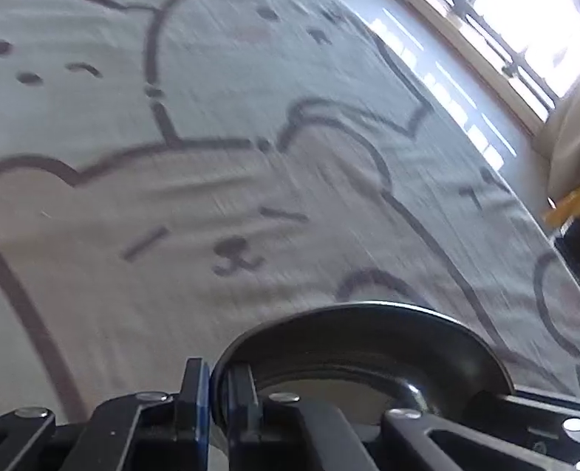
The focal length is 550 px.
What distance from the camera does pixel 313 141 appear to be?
447mm

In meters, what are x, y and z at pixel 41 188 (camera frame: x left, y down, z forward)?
(0.156, -0.030, 0.321)

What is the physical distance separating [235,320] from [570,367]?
0.964 ft

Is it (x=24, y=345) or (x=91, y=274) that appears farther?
(x=91, y=274)

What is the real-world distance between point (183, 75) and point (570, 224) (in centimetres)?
157.4

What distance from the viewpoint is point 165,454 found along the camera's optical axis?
0.095m

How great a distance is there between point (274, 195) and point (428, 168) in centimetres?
17.0

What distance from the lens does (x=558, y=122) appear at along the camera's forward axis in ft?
7.060

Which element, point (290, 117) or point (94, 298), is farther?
point (290, 117)

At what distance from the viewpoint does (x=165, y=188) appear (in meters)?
0.361

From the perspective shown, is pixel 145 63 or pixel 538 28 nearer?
pixel 145 63

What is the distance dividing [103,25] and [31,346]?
0.988ft

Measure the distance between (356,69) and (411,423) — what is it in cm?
49.8

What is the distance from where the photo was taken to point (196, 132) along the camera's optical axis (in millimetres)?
403

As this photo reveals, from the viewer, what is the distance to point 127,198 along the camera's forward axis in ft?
1.128

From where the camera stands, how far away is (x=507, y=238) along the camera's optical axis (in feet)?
1.573

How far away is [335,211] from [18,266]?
0.227 meters

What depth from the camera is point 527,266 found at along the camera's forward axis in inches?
18.38

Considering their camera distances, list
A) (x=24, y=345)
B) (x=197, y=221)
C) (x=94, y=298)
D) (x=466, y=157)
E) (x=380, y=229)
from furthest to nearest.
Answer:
(x=466, y=157) → (x=380, y=229) → (x=197, y=221) → (x=94, y=298) → (x=24, y=345)

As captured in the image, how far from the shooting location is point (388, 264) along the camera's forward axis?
400 mm

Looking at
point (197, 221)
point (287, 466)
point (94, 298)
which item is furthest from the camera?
point (197, 221)

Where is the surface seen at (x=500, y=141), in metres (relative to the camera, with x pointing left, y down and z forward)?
(-0.907, -0.399, 2.222)

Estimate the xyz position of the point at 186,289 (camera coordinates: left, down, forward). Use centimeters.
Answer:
(6.1, 3.2, 32.3)
